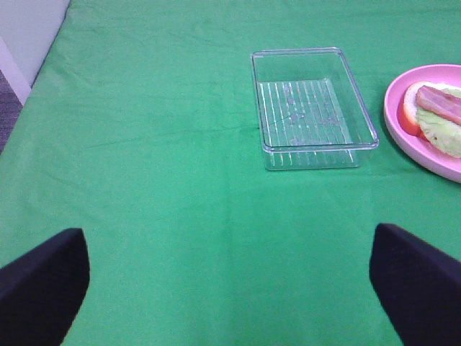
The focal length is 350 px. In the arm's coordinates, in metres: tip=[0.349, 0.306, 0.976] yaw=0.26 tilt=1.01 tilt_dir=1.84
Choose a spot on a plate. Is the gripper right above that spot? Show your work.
Plate: at (439, 162)
Where the gripper would land: below the image
Gap right in the image ≈ 0.246 m
Gap up in the image ≈ 0.200 m
Image right, in the arm's axes = (cos(yaw), sin(yaw)) = (cos(0.26), sin(0.26)) = (0.966, 0.257)
Image up, in the arm's axes = (-sin(yaw), cos(yaw)) = (-0.257, 0.966)
Move = gap right × image right + gap up × image up = 0.246 × (0.966, 0.257) + 0.200 × (-0.257, 0.966) = (0.186, 0.256) m
Target = tip + move = (0.349, 0.306) + (0.186, 0.256) = (0.535, 0.562) m
Length of the move = √(0.186² + 0.256²) = 0.316 m
Lined up (within 0.02 m)? 0.316 ≥ 0.02, so no
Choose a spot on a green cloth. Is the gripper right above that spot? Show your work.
Green cloth: at (133, 148)
Where the gripper would land: below the image
Gap right in the image ≈ -0.127 m
Gap up in the image ≈ 0.248 m
Image right, in the arm's axes = (cos(yaw), sin(yaw)) = (cos(0.26), sin(0.26)) = (0.966, 0.257)
Image up, in the arm's axes = (-sin(yaw), cos(yaw)) = (-0.257, 0.966)
Move = gap right × image right + gap up × image up = -0.127 × (0.966, 0.257) + 0.248 × (-0.257, 0.966) = (-0.186, 0.207) m
Target = tip + move = (0.349, 0.306) + (-0.186, 0.207) = (0.163, 0.513) m
Length of the move = √((-0.186)² + 0.207²) = 0.278 m
Lined up (within 0.02 m)? 0.278 ≥ 0.02, so no
